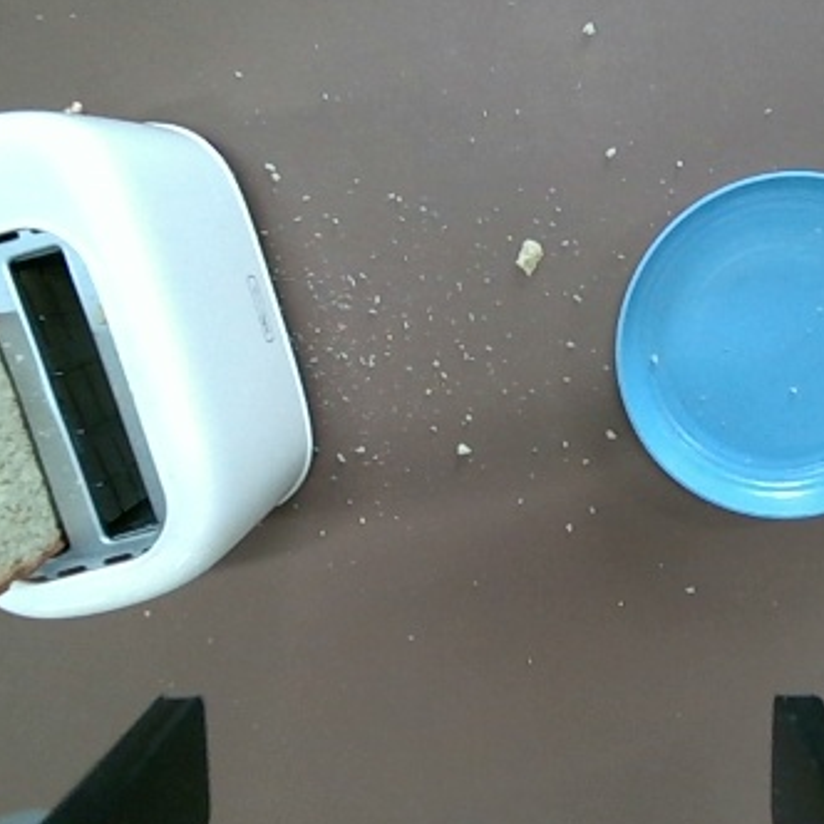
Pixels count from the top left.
1. side-to-side offset of the toaster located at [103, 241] from fingertips
[millimetres] Tell me briefly.
Close to 180 mm to the left.
2. The toaster: how far in front of the fingers, along the direction the hand points (millimetres)? Tell me briefly.
246 mm more.
3. Quick one: in the hand's frame, is the toaster up or down from the tool line, and how far (millimetres)? Answer in a sentence.
Offset is 88 mm up.
4. Please report the left/right offset of the blue plate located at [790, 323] from the gripper. [millimetres] Tell me briefly.
Roughly 146 mm to the right for the blue plate.
5. wrist view, how much up or down to line the jaws with the blue plate (millimetres)? Tell me briefly.
45 mm up.
6. What depth does the camera see the blue plate at (millimetres)? Tell me briefly.
557 mm.
